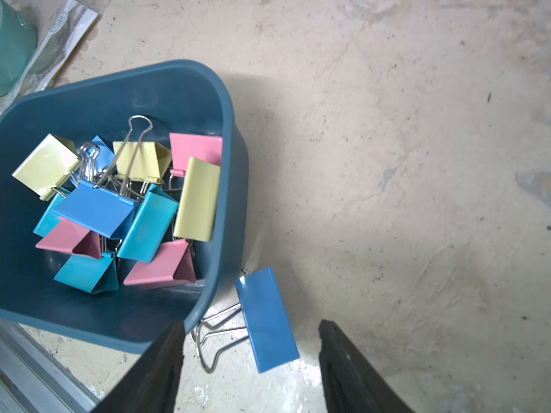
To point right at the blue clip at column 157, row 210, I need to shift 7 cm to the left and 1 cm up.
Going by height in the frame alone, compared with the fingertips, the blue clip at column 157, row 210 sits higher.
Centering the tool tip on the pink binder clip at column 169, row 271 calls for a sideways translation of 6 cm to the left.
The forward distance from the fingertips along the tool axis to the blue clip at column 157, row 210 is 9 cm.
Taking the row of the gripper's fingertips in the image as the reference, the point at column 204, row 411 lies below it.
